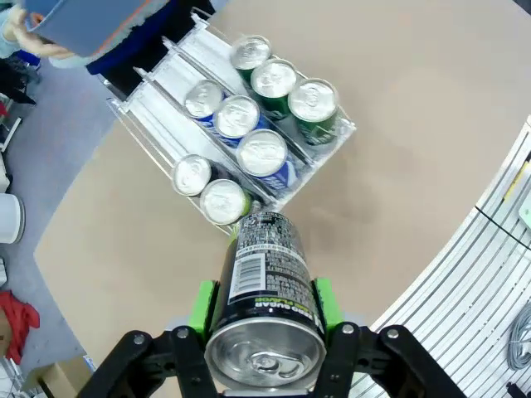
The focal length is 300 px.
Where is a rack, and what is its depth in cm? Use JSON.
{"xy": [153, 115], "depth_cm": 51.6}
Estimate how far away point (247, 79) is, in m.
0.349
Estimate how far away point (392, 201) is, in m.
0.406
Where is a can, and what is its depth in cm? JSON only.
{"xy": [266, 342], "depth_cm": 10.1}
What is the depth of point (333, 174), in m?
0.431
